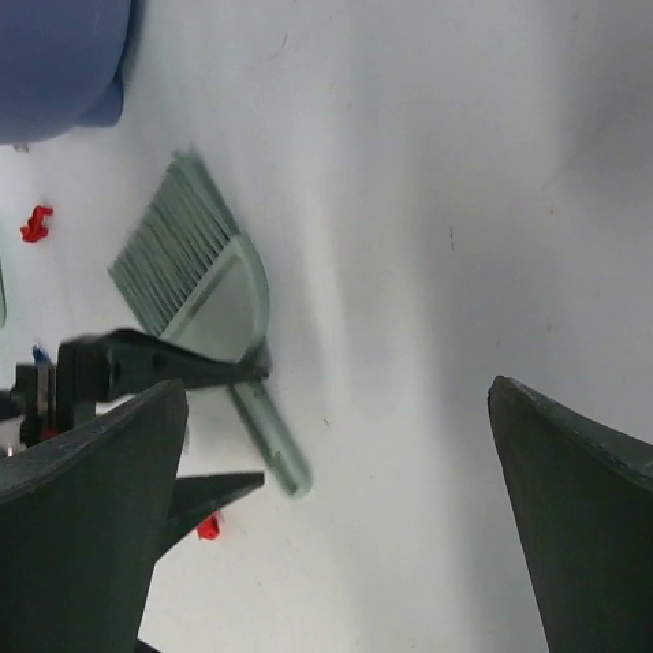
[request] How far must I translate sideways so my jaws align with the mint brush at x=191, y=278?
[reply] Left by 89mm
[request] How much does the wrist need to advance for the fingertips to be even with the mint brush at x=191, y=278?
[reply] 146mm
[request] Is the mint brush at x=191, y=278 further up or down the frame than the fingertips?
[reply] Up
